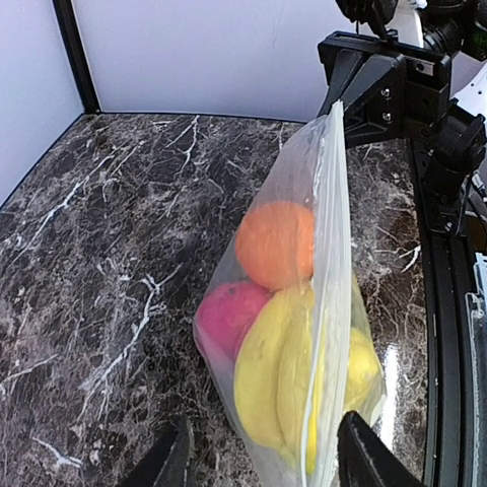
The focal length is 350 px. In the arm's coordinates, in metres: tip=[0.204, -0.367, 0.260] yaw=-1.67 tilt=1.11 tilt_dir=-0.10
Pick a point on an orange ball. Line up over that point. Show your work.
Orange ball: pixel (275, 232)
Spot straight below the gripper: (266, 468)
Error right in the image ≈ 0.008 m
Error up in the image ≈ 0.148 m
Image right, in the arm's axes = (cos(yaw), sin(yaw)) = (cos(-1.67), sin(-1.67)) = (-0.099, -0.995)
Image up, in the arm's axes = (-sin(yaw), cos(yaw)) = (0.995, -0.099)
Move = error right × image right + error up × image up = 0.008 × (-0.099, -0.995) + 0.148 × (0.995, -0.099) = (0.146, -0.023) m
Goal = tip + move = (0.204, -0.367) + (0.146, -0.023) = (0.350, -0.390) m
Length of the move = √(0.146² + (-0.023)²) = 0.148 m
Lined up to begin with (within 0.02 m)? 0.148 ≥ 0.02, so no
